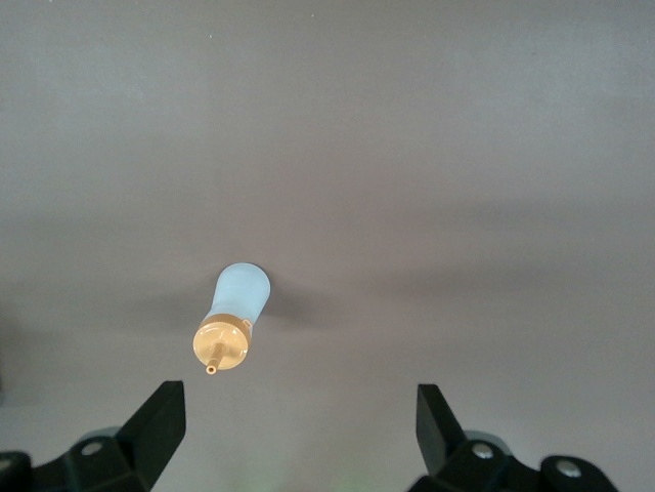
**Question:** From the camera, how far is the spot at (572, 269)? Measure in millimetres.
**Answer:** about 540 mm

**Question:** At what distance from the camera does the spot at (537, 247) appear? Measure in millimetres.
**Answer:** about 529 mm

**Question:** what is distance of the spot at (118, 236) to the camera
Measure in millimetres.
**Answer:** about 509 mm

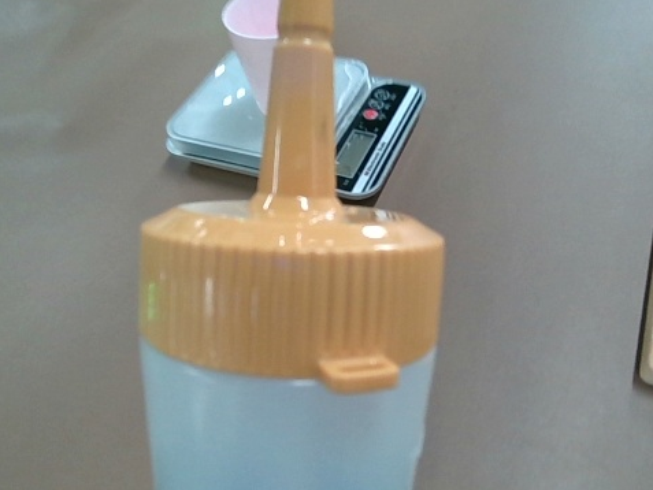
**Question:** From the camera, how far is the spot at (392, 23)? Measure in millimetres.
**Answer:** about 592 mm

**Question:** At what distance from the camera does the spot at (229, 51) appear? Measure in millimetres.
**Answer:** about 598 mm

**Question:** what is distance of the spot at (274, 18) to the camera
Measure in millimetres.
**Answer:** about 417 mm

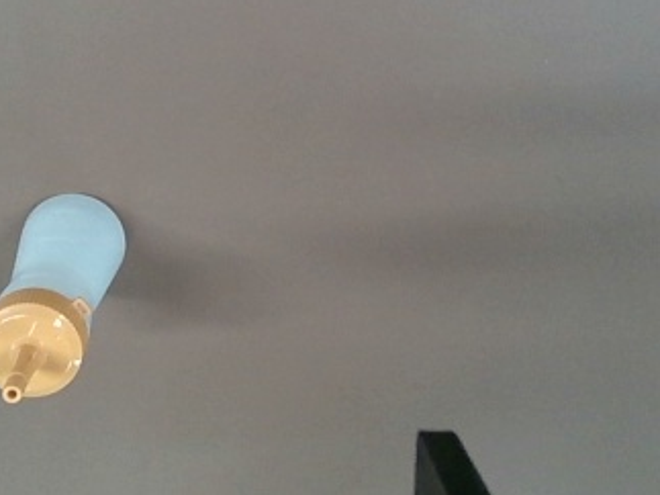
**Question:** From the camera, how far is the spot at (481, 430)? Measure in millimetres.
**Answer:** about 630 mm

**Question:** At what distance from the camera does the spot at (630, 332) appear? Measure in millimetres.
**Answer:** about 616 mm

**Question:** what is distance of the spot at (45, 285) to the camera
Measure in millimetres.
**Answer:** about 402 mm

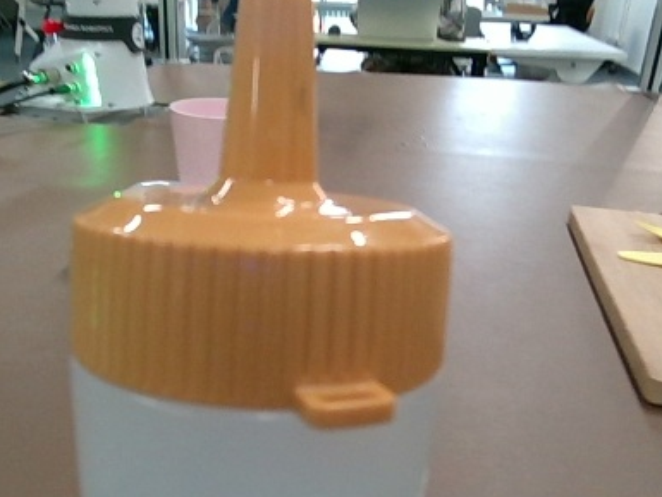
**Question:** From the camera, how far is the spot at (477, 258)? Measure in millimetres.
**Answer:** about 571 mm

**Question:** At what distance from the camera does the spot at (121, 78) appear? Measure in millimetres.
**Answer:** about 1047 mm

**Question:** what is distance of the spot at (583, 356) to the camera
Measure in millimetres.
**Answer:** about 426 mm

